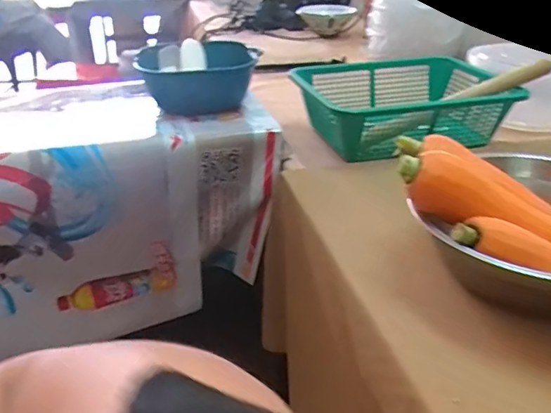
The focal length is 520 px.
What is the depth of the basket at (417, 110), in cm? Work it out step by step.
Edges: (307, 116), (529, 97)
Real size ≈ 38.9 cm
Apparent size = √((529 − 307)² + (116 − 97)²) = 223 px
Depth = focal length × real size ÷ apparent size = 520 × 38.9 ÷ 223 = 90.7 cm
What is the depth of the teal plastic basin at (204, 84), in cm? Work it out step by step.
Edges: (132, 63), (260, 54)
Real size ≈ 23.7 cm
Apparent size = √((260 − 132)² + (63 − 54)²) = 128 px
Depth = focal length × real size ÷ apparent size = 520 × 23.7 ÷ 128 = 96.3 cm
